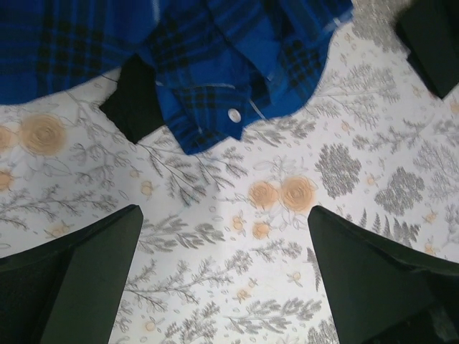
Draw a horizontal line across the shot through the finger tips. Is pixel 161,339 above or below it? below
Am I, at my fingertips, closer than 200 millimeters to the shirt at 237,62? yes
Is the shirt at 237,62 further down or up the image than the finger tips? up
